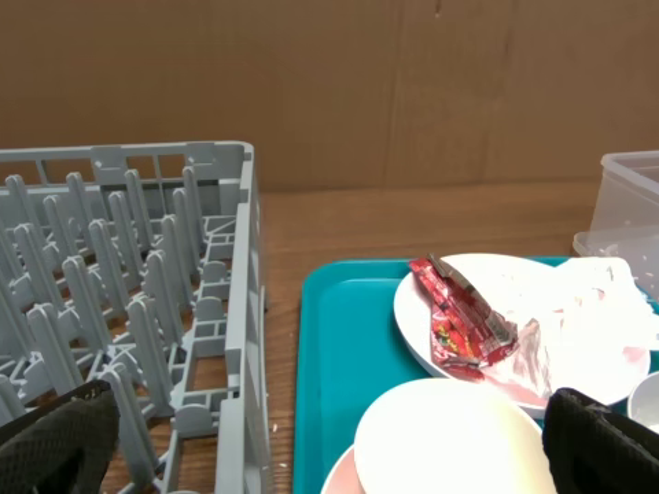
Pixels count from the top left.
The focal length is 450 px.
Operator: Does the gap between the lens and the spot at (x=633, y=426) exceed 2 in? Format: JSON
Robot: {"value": true}
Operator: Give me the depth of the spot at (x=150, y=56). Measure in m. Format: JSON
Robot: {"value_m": 0.508}
